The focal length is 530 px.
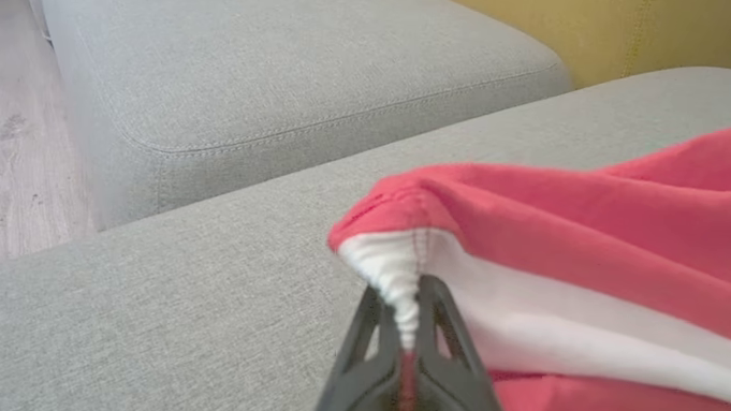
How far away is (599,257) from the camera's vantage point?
11.8 cm

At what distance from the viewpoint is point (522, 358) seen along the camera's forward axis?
0.352ft

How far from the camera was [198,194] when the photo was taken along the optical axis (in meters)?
0.482

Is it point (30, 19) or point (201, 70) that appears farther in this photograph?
point (30, 19)

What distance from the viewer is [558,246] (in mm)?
115

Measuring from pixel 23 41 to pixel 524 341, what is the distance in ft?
7.113

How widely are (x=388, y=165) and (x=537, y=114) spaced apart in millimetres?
156

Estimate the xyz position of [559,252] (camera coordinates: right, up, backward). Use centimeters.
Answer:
(4.4, -1.1, -11.6)

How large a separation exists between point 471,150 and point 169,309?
227 millimetres

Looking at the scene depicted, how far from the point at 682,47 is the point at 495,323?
2.406 ft

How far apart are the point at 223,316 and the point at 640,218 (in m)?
0.175

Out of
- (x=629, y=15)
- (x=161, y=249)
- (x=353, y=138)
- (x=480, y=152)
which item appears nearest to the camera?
(x=161, y=249)

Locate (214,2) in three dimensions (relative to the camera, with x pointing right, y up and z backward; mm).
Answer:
(-204, 274, -750)

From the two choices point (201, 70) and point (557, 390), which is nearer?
point (557, 390)

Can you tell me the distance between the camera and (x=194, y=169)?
481mm

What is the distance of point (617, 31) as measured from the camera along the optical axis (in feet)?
2.196

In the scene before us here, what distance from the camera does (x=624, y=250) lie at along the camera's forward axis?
12.1cm

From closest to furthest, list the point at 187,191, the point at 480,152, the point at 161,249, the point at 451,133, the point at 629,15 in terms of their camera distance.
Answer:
the point at 161,249 → the point at 480,152 → the point at 451,133 → the point at 187,191 → the point at 629,15

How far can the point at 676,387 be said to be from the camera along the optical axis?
11.5cm

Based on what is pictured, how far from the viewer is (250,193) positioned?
345 mm

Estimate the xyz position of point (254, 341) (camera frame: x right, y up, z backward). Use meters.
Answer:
(-0.047, -0.058, -0.223)

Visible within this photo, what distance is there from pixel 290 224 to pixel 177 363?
107 millimetres

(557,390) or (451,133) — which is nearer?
(557,390)
